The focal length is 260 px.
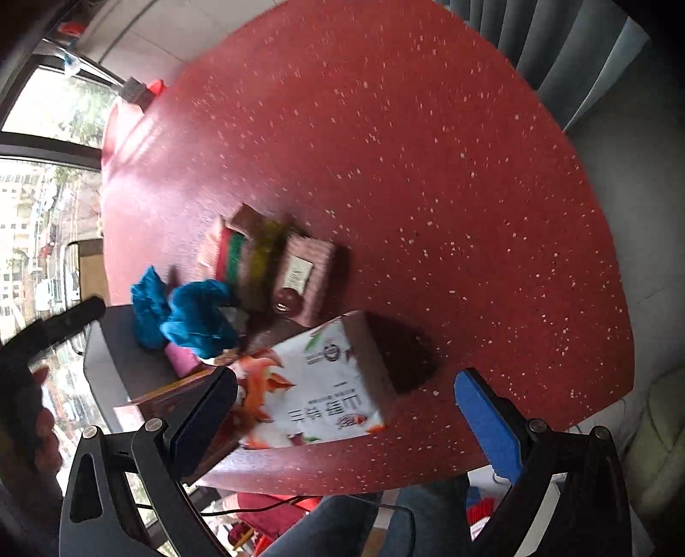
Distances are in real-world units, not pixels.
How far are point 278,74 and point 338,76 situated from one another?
8.6 cm

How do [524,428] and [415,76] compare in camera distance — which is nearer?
[524,428]

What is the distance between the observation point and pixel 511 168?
18.4 cm

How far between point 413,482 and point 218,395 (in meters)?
0.251

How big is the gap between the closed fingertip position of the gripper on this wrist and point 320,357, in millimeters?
59

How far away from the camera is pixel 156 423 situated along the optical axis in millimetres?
63

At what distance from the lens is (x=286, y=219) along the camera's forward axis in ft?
0.807

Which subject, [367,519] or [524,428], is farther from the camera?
[367,519]

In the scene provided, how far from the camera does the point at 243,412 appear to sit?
0.209 metres

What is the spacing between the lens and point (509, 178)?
186 millimetres

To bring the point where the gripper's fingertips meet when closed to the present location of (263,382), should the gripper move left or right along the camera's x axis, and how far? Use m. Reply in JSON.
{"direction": "left", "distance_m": 0.067}

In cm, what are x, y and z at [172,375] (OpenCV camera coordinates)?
(-24.5, 11.4, 30.5)

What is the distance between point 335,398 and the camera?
182 mm

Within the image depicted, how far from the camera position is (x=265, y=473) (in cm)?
28.4

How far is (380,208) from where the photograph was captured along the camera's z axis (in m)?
0.221

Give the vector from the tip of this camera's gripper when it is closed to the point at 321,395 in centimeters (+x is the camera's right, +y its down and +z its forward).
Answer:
(-1.8, 3.8, 5.6)

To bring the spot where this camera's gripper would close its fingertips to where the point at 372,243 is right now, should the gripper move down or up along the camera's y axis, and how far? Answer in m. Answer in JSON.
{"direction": "up", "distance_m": 0.081}

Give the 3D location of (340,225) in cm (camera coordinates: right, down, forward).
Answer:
(-0.4, -6.2, 23.2)

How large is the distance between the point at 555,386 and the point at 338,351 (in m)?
0.216

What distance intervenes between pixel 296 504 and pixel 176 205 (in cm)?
80.7

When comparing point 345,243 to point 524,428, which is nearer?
point 524,428

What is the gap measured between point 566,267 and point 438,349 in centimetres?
14.6

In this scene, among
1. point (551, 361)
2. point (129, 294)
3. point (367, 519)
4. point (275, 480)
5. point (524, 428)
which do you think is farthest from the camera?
point (367, 519)

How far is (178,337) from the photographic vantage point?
0.653 feet

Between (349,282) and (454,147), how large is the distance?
0.159m

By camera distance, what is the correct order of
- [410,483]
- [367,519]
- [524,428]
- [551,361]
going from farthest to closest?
[367,519]
[410,483]
[551,361]
[524,428]

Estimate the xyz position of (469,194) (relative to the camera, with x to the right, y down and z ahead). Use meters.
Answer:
(0.108, -0.087, 0.198)
